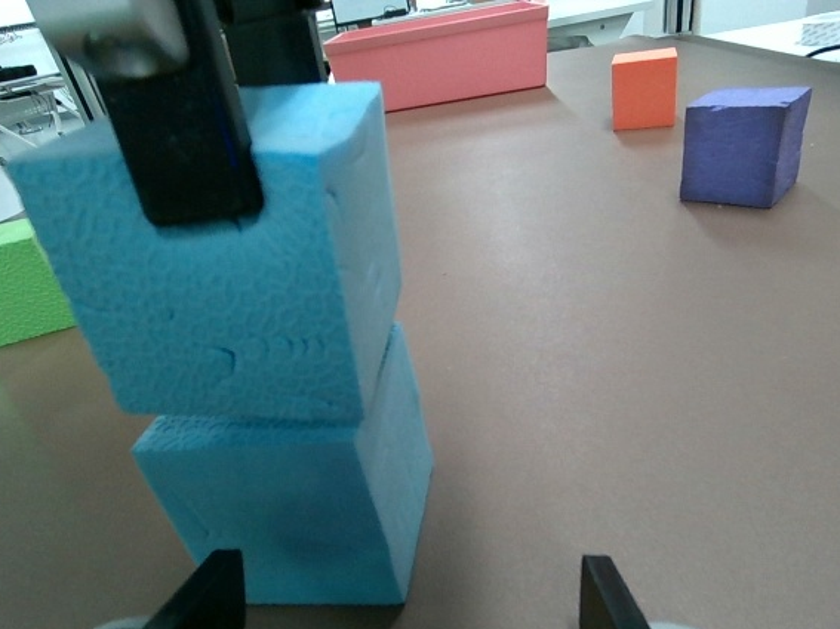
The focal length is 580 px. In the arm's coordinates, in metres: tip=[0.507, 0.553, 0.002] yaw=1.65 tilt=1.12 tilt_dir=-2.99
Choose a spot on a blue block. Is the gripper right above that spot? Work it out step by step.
Blue block: pixel (742, 132)
Going straight down, the gripper lands at: (417, 566)
Error right in the image ≈ 0.197 m
Error up in the image ≈ 0.261 m
Image right, in the arm's axes = (cos(yaw), sin(yaw)) = (cos(1.65), sin(1.65)) = (-0.079, 0.997)
Image up, in the arm's axes = (-sin(yaw), cos(yaw)) = (-0.997, -0.079)
Move = error right * image right + error up * image up = 0.197 * (-0.079, 0.997) + 0.261 * (-0.997, -0.079) = (-0.276, 0.176) m
New position = tip + move = (0.507, 0.553) + (-0.276, 0.176) = (0.231, 0.729) m
Length of the move = sqrt((-0.276)^2 + 0.176^2) = 0.327 m
Lined up (within 0.02 m)? 0.327 >= 0.02, so no
